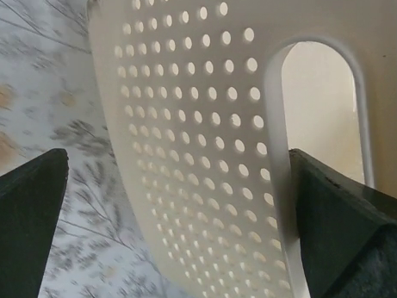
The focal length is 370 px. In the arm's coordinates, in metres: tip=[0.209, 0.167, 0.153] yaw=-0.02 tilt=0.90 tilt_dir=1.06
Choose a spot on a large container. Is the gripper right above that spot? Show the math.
Large container: at (193, 75)
Going straight down, the gripper lands at: (70, 118)
Offset right in the image ≈ 0.009 m
Offset up in the image ≈ 0.033 m
Image right, in the arm's axes = (cos(yaw), sin(yaw)) = (cos(-0.02), sin(-0.02)) = (1.000, -0.020)
Image up, in the arm's axes = (-sin(yaw), cos(yaw)) = (0.020, 1.000)
Move = offset right * image right + offset up * image up = 0.009 * (1.000, -0.020) + 0.033 * (0.020, 1.000) = (0.010, 0.033) m
Goal = tip + move = (0.209, 0.167) + (0.010, 0.033) = (0.219, 0.200) m
Distance to move = sqrt(0.010^2 + 0.033^2) = 0.034 m
Lined up (within 0.02 m)? 0.034 >= 0.02, so no
